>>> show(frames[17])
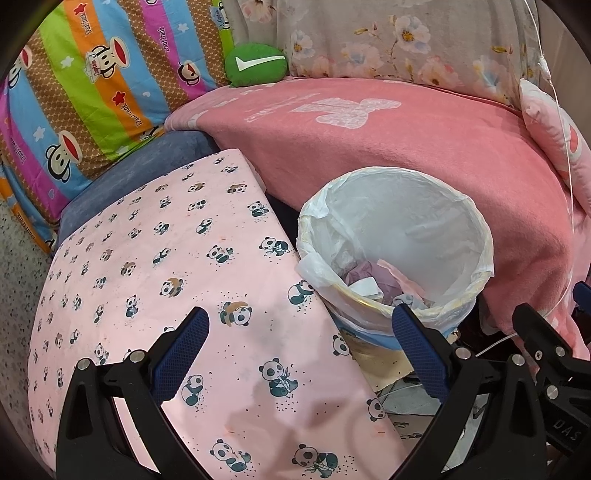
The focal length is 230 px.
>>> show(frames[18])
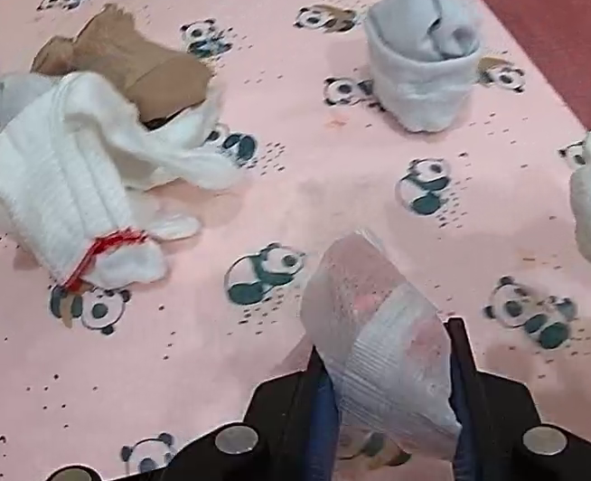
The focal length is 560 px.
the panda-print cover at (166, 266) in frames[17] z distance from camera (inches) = 10.4
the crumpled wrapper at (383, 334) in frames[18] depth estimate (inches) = 3.6
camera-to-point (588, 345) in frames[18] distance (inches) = 7.2
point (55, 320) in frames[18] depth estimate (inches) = 7.8
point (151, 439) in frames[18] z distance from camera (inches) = 6.9
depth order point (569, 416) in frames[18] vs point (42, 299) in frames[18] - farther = point (42, 299) in frames[18]
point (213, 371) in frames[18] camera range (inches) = 7.4
